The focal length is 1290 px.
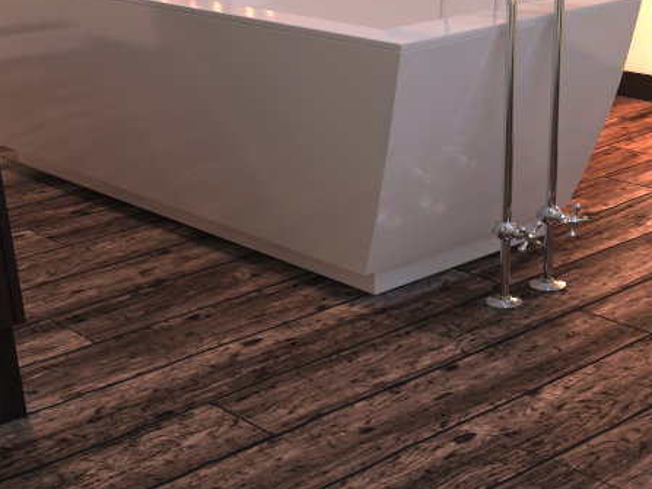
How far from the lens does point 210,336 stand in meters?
2.92

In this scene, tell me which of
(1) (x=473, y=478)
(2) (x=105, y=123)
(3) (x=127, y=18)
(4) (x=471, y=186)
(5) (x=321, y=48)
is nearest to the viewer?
(1) (x=473, y=478)

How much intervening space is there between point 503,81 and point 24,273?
1.33 meters

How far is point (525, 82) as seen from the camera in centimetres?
297

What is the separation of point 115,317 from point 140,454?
69 cm

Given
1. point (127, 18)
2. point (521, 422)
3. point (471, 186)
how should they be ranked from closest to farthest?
point (521, 422) < point (471, 186) < point (127, 18)

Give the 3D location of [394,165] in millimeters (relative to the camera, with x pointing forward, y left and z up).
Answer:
(2805, -148, 168)

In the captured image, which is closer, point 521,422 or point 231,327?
point 521,422

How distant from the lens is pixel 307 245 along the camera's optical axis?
3.13 metres

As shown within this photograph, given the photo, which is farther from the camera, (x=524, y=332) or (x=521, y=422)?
(x=524, y=332)

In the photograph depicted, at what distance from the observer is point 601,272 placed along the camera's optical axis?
3.23 metres

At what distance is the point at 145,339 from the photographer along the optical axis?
292 cm

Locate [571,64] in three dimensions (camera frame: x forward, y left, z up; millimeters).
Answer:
(3055, -575, 418)

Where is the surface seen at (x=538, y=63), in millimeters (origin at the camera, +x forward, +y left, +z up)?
(2968, -485, 409)

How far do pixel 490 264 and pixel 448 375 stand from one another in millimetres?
671

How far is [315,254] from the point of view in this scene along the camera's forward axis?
311 cm

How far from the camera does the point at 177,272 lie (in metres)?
3.33

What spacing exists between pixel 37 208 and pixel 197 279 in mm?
838

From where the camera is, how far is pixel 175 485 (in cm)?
230

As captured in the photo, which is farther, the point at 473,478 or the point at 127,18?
the point at 127,18

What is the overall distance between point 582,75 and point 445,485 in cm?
125

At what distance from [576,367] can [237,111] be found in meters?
1.03

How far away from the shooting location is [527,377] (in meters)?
2.67
